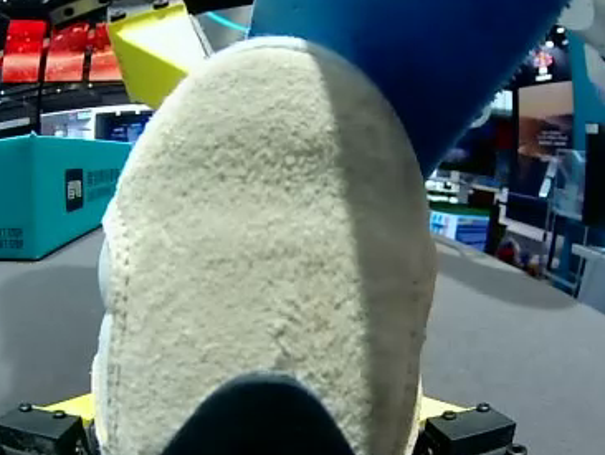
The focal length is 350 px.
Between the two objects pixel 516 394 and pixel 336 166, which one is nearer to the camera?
pixel 336 166

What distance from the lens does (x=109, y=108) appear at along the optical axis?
4.538 meters

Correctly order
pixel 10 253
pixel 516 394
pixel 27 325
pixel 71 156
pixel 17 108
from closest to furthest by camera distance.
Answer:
pixel 516 394 < pixel 27 325 < pixel 10 253 < pixel 71 156 < pixel 17 108

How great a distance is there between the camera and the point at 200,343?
0.052 m

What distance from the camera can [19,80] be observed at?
149.80 inches

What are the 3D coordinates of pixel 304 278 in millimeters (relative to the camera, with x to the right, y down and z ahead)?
(0, 8, 55)

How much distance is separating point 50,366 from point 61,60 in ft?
19.937

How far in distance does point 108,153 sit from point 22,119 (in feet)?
18.593

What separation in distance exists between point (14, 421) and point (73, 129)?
225.21 inches

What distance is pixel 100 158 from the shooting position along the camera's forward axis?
0.471 m

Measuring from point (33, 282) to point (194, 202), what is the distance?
0.300m

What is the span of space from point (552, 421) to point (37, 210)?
0.466 m

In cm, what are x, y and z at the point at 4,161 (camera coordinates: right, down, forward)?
(-31.8, -8.4, 27.3)

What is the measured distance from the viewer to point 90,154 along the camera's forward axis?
432 mm

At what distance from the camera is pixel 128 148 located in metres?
0.607

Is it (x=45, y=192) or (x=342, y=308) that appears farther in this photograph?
(x=45, y=192)

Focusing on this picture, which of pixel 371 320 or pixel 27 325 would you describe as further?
pixel 27 325

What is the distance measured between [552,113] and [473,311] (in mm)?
4731

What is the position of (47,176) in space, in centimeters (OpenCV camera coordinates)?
(-28.5, -6.7, 31.7)

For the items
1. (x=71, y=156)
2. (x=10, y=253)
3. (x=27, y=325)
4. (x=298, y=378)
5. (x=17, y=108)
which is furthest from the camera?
(x=17, y=108)

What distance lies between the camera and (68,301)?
0.219 meters

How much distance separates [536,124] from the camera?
146.13 inches

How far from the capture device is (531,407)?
137mm
